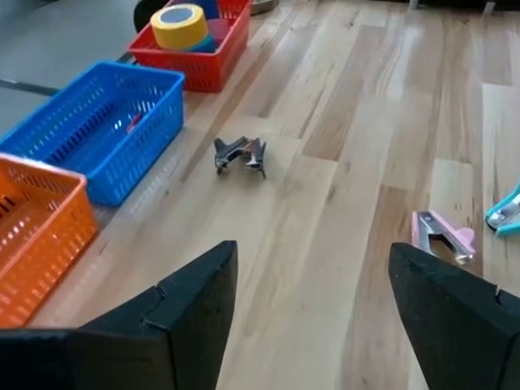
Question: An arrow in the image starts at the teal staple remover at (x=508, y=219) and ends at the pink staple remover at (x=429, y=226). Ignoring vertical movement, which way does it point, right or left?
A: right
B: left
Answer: B

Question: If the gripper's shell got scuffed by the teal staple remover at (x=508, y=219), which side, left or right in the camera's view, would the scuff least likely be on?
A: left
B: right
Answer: A

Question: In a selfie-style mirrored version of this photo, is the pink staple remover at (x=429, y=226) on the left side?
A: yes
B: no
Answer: A

